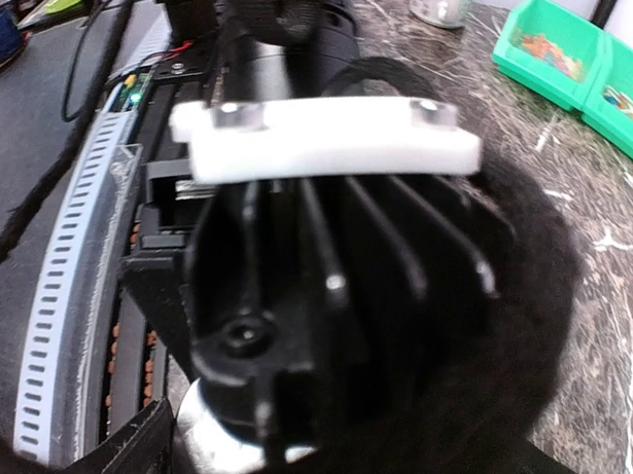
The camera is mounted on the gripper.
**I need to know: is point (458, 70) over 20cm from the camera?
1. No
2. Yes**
2

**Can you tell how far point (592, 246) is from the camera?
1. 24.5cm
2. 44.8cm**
1

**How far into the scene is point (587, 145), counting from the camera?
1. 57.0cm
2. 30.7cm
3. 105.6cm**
2

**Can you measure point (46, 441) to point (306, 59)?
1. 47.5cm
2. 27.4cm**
2

